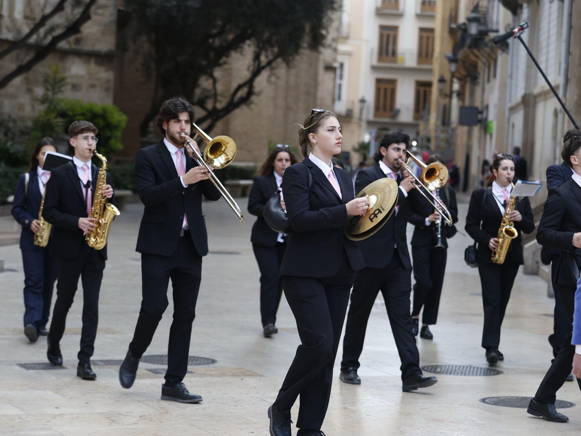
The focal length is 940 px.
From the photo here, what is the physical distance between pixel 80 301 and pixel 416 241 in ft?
13.6

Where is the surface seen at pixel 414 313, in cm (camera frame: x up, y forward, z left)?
(-104, 1021, -134)

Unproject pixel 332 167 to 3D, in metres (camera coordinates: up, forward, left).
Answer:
(0.30, 5.55, -0.25)

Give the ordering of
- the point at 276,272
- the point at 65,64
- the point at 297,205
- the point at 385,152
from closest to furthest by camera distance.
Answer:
1. the point at 297,205
2. the point at 385,152
3. the point at 276,272
4. the point at 65,64

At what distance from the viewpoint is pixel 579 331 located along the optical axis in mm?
3527

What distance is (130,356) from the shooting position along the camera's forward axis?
6622 mm

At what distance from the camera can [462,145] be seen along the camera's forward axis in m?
49.4

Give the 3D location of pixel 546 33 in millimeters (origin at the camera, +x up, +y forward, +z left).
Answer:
(4509, 23112, -6251)

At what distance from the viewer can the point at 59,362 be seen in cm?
765

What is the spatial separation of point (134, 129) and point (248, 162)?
545cm

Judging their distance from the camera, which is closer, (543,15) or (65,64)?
(543,15)

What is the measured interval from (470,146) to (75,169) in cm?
3857

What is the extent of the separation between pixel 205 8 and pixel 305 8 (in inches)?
114

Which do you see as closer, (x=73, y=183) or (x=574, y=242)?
(x=574, y=242)

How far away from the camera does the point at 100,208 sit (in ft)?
24.9

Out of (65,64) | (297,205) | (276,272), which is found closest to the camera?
(297,205)

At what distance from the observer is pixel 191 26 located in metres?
27.2

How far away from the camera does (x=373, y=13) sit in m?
79.4

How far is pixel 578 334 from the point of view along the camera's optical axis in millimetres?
3527

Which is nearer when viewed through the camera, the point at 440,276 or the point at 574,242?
the point at 574,242

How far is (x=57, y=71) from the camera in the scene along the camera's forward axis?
25.7 m

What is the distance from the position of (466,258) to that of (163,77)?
76.2 ft

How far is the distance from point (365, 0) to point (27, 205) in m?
72.8
